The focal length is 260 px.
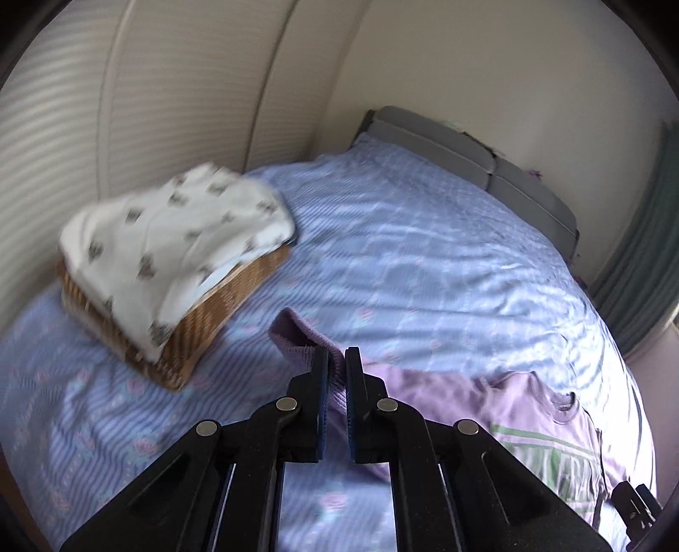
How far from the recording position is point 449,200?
1.057m

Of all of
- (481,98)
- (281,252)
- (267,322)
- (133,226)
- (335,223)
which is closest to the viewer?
(133,226)

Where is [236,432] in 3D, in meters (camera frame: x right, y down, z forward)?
(-0.027, 0.039, 0.059)

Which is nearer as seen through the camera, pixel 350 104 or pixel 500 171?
pixel 500 171

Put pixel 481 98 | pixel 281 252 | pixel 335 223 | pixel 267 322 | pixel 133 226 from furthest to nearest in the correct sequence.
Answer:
1. pixel 481 98
2. pixel 335 223
3. pixel 281 252
4. pixel 267 322
5. pixel 133 226

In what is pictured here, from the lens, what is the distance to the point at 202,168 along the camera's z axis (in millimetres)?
280

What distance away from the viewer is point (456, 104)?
4.767 ft

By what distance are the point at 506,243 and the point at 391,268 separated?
2.472ft

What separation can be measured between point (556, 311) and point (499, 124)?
1.685 m

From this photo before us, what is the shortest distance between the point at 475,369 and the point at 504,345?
0.340ft

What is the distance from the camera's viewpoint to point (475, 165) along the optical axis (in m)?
1.442

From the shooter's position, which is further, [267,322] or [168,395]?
[267,322]

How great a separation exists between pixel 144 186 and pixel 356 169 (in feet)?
2.809

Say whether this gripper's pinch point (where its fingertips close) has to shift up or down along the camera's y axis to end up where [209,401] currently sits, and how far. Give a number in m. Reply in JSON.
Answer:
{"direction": "down", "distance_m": 0.063}

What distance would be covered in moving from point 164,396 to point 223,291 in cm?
11.6

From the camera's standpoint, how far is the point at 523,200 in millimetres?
1388

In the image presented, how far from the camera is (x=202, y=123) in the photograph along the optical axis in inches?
33.92

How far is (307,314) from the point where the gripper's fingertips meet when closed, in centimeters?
16.9

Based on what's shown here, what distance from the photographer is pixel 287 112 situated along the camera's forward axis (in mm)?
1387

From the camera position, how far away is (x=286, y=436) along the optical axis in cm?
6.1

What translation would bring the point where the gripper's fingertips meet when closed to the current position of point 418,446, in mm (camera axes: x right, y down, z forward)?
(19, 2, -80)

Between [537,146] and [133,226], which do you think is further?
[537,146]

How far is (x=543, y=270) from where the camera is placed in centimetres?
85.4

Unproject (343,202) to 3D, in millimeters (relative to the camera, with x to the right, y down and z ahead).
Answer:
(16, -195, 569)

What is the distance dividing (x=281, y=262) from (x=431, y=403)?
0.251 meters

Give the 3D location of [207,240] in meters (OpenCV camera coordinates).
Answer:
(-0.110, -0.042, 0.202)

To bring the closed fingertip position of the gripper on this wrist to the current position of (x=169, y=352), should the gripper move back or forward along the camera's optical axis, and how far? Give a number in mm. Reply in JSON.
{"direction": "forward", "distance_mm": 42}
